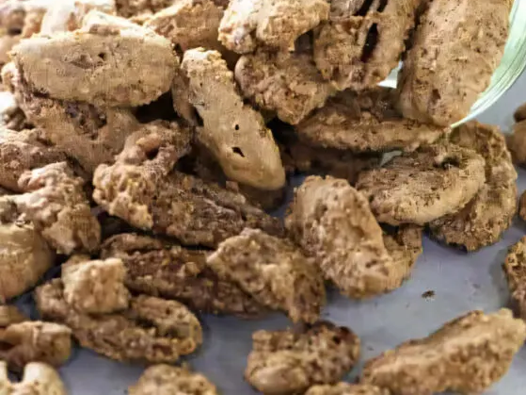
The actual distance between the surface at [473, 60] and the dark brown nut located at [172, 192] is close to 2.3 in.
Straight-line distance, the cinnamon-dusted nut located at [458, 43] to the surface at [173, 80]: 2.1 in.
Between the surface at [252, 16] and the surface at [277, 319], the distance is 2.1 in.
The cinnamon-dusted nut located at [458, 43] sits 8.1 in from the camera.
